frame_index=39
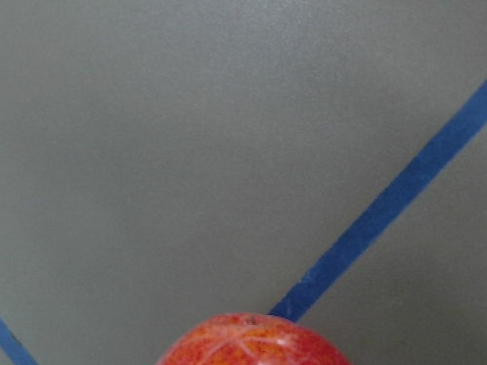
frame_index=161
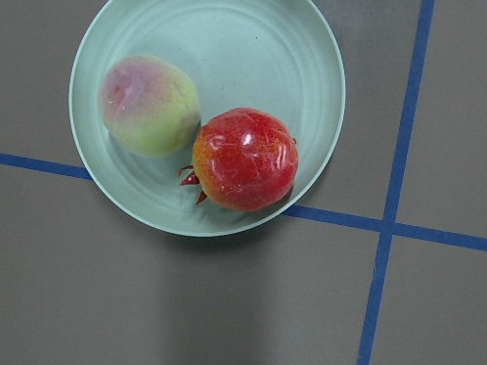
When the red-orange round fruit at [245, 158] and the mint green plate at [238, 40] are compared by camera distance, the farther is the mint green plate.
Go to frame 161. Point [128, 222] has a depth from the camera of 15.8 inches.
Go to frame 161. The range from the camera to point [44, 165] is 16.1 inches.
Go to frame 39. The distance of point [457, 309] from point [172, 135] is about 5.1 inches.
